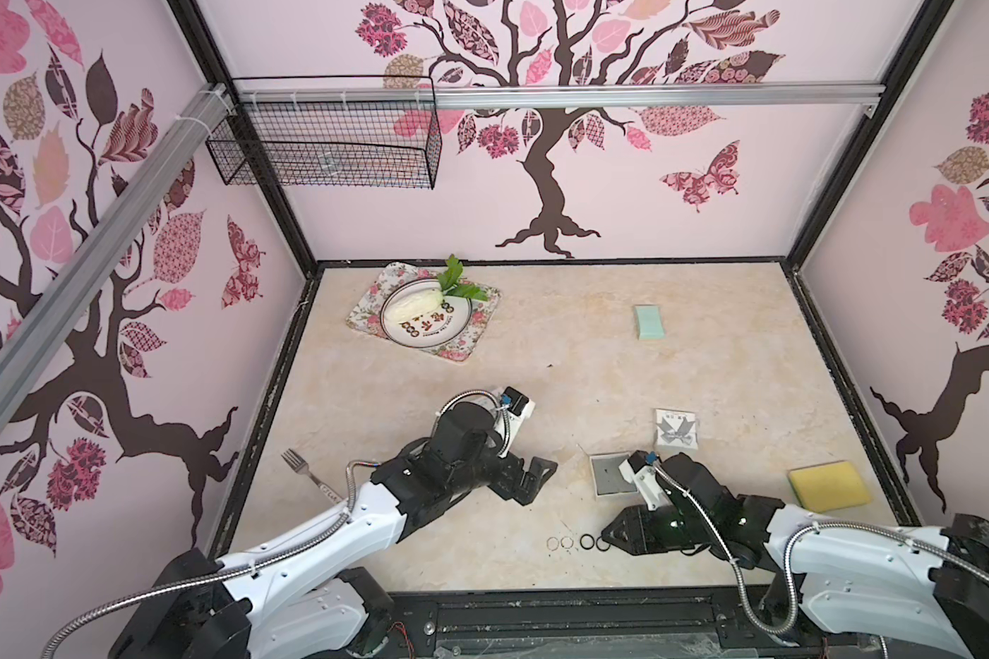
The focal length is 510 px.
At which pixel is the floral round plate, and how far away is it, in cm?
(416, 313), 109.6 cm
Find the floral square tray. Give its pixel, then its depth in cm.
(407, 305), 108.2 cm
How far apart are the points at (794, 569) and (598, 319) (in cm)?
62.9
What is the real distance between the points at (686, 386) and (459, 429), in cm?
56.0
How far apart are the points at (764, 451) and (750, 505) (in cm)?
29.2
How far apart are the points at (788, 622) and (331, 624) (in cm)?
50.5
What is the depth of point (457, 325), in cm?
109.4
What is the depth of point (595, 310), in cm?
114.5
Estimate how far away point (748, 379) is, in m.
1.028
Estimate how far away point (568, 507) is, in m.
0.869
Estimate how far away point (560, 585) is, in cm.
79.0
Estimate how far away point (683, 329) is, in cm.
111.2
